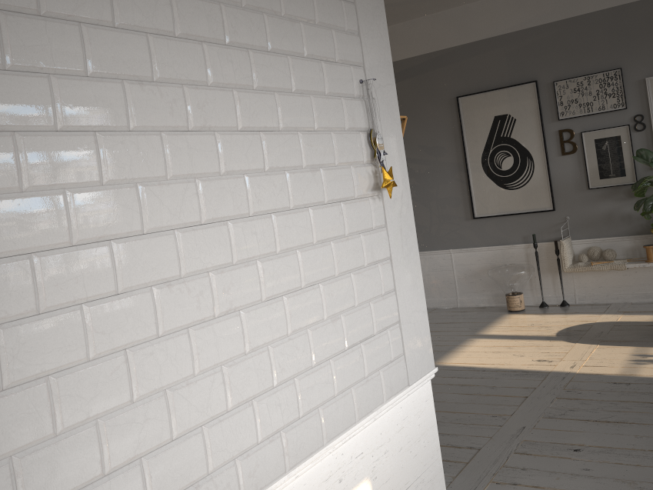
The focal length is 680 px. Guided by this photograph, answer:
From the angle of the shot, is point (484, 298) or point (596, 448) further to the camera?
point (484, 298)

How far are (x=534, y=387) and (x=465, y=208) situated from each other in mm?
2921

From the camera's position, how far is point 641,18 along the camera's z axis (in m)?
5.72

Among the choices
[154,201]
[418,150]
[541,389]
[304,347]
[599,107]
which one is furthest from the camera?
[418,150]

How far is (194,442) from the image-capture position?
5.44ft

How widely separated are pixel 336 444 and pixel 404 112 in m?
5.37

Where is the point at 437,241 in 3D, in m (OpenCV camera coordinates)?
(1.15, -0.04, 7.08)

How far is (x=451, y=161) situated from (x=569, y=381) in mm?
3145

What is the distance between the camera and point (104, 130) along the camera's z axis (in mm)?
1499

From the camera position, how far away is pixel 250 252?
187cm

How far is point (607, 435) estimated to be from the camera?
335cm

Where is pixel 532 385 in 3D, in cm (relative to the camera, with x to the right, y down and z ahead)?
(127, 86, 425)

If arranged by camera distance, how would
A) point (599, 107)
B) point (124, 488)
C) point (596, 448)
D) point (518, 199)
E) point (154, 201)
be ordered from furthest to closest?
1. point (518, 199)
2. point (599, 107)
3. point (596, 448)
4. point (154, 201)
5. point (124, 488)

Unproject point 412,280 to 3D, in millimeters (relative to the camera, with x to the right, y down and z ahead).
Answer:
(336, 137, 2666)

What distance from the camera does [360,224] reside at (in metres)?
2.37

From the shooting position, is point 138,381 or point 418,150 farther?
point 418,150

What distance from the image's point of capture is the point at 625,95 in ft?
19.3

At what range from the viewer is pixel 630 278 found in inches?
240

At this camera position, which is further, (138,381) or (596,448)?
(596,448)

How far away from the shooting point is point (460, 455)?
134 inches

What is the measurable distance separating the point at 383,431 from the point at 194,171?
1.23m

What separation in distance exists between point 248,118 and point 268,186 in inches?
8.0

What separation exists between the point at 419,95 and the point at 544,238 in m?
1.91
